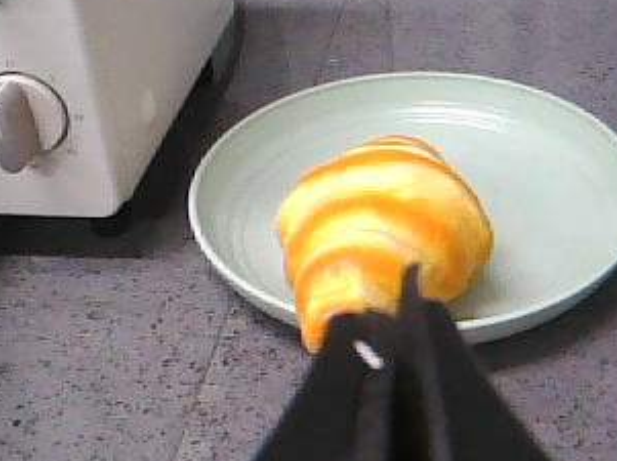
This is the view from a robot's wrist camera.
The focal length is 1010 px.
How far does pixel (488, 107) lie from the point of view of this shot? Use cm. Use a full sentence.
Answer:
The camera sees pixel (488, 107) at a depth of 50.1 cm.
Please compute the straight-line distance between pixel (511, 230) and pixel (230, 173). Use cm. Use a full sentence.
Answer:
Taking depth into account, pixel (511, 230) and pixel (230, 173) are 13.2 cm apart.
Judging from the image, how far is pixel (488, 107) from pixel (107, 400)? Use cm. Use a full sentence.
Answer:
The Euclidean distance from pixel (488, 107) to pixel (107, 400) measures 23.4 cm.
Find the depth of pixel (230, 173). Use cm. Use a full sentence.
Answer:
The estimated depth of pixel (230, 173) from the camera is 47.2 cm.
How far does pixel (44, 82) lie from the point of view of this shot? Use cm. Use a full sentence.
Answer:
The camera depth at pixel (44, 82) is 39.7 cm.
what is distance of pixel (107, 400) to the camera
Use cm. Use a full sentence.
Answer:
The camera's distance to pixel (107, 400) comes out to 38.8 cm.
Need to know the nearer one: pixel (261, 453) or pixel (511, 230). Use a full sentence.
Answer:
When pixel (261, 453) and pixel (511, 230) are compared by distance to the camera, the closer is pixel (261, 453).
